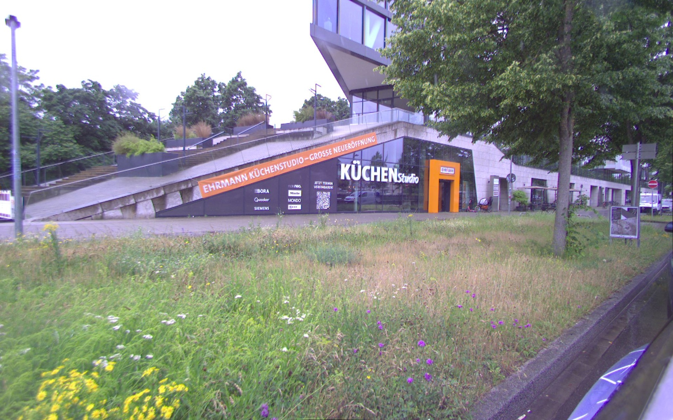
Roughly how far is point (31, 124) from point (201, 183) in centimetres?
2807

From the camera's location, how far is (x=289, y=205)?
19.3m

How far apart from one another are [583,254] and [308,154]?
14.7 metres

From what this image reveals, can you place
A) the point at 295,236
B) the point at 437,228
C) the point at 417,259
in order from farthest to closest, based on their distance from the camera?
the point at 437,228, the point at 295,236, the point at 417,259

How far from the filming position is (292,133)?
23.5 meters

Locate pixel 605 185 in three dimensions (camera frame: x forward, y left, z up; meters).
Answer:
(62.26, -49.02, 3.53)

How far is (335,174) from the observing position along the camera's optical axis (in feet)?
69.3

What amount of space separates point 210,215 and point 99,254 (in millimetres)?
11120

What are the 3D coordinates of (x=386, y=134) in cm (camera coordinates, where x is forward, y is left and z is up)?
(2369, -374, 466)

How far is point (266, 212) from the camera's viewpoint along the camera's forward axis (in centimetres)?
1851

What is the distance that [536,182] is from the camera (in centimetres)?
4146

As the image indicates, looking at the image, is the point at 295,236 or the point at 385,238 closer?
the point at 295,236

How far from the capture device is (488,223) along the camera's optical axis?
14775mm

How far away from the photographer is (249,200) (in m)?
17.9

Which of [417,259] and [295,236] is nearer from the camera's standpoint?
[417,259]

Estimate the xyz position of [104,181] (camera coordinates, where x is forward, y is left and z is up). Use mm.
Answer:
(14434, 9421, 982)

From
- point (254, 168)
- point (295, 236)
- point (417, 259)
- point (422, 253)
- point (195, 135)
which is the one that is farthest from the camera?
point (195, 135)

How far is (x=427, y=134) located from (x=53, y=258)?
82.6ft

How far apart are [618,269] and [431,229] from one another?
527cm

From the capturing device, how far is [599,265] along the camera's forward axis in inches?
262

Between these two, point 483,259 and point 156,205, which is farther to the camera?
point 156,205

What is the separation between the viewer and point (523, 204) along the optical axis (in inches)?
1558

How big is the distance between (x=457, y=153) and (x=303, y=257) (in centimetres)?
4796
